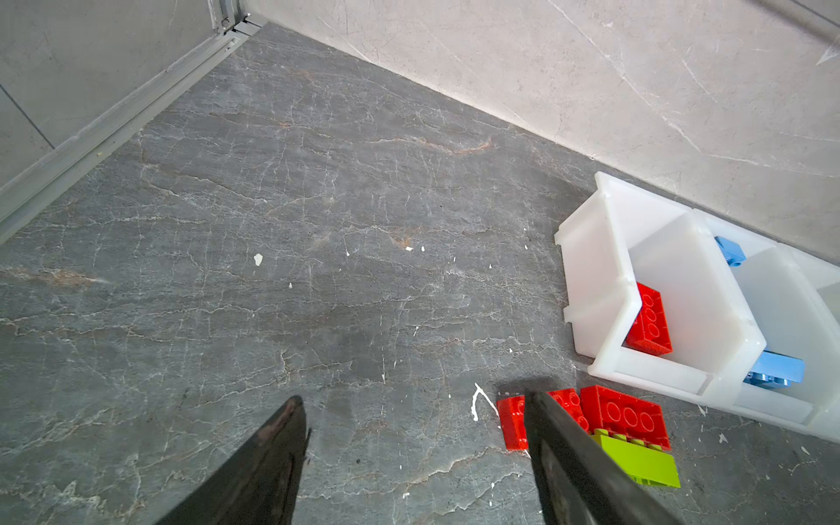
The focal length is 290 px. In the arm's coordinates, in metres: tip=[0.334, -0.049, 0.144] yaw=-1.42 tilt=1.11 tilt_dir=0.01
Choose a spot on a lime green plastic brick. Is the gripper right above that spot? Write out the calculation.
Lime green plastic brick: pixel (649, 465)
Spot straight below the gripper: (363, 449)
Offset right in the picture ≈ 0.204 m
Offset up in the picture ≈ -0.009 m
Picture right, in the arm's axes = (cos(yaw), sin(yaw)) = (cos(-1.42), sin(-1.42)) = (0.150, -0.989)
Picture up, in the arm's axes = (-sin(yaw), cos(yaw)) = (0.989, 0.150)
Move = offset right × picture right + offset up × picture up = 0.204 × (0.150, -0.989) + (-0.009) × (0.989, 0.150) = (0.022, -0.203) m
Goal = tip + move = (0.334, -0.049) + (0.022, -0.203) = (0.356, -0.252) m
Length of the move = √(0.022² + (-0.203)²) = 0.204 m
Lined up (within 0.02 m)? 0.204 ≥ 0.02, so no
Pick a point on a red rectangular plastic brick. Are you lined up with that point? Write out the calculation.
Red rectangular plastic brick: pixel (617, 412)
Spot straight below the gripper: (363, 449)
Offset right in the picture ≈ 0.199 m
Offset up in the picture ≈ 0.024 m
Picture right, in the arm's axes = (cos(yaw), sin(yaw)) = (cos(-1.42), sin(-1.42)) = (0.150, -0.989)
Picture up, in the arm's axes = (-sin(yaw), cos(yaw)) = (0.989, 0.150)
Move = offset right × picture right + offset up × picture up = 0.199 × (0.150, -0.989) + 0.024 × (0.989, 0.150) = (0.054, -0.193) m
Goal = tip + move = (0.334, -0.049) + (0.054, -0.193) = (0.388, -0.242) m
Length of the move = √(0.054² + (-0.193)²) = 0.200 m
Lined up (within 0.02 m)? 0.200 ≥ 0.02, so no
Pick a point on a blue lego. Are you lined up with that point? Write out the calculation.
Blue lego: pixel (736, 250)
Spot straight below the gripper: (363, 449)
Offset right in the picture ≈ 0.388 m
Offset up in the picture ≈ 0.176 m
Picture right, in the arm's axes = (cos(yaw), sin(yaw)) = (cos(-1.42), sin(-1.42)) = (0.150, -0.989)
Picture up, in the arm's axes = (-sin(yaw), cos(yaw)) = (0.989, 0.150)
Move = offset right × picture right + offset up × picture up = 0.388 × (0.150, -0.989) + 0.176 × (0.989, 0.150) = (0.232, -0.357) m
Goal = tip + move = (0.334, -0.049) + (0.232, -0.357) = (0.566, -0.406) m
Length of the move = √(0.232² + (-0.357)²) = 0.426 m
Lined up (within 0.02 m)? 0.426 ≥ 0.02, so no
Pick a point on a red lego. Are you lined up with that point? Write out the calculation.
Red lego: pixel (649, 337)
Spot straight below the gripper: (363, 449)
Offset right in the picture ≈ 0.265 m
Offset up in the picture ≈ 0.087 m
Picture right, in the arm's axes = (cos(yaw), sin(yaw)) = (cos(-1.42), sin(-1.42)) = (0.150, -0.989)
Picture up, in the arm's axes = (-sin(yaw), cos(yaw)) = (0.989, 0.150)
Move = offset right × picture right + offset up × picture up = 0.265 × (0.150, -0.989) + 0.087 × (0.989, 0.150) = (0.126, -0.249) m
Goal = tip + move = (0.334, -0.049) + (0.126, -0.249) = (0.460, -0.298) m
Length of the move = √(0.126² + (-0.249)²) = 0.279 m
Lined up (within 0.02 m)? 0.279 ≥ 0.02, so no
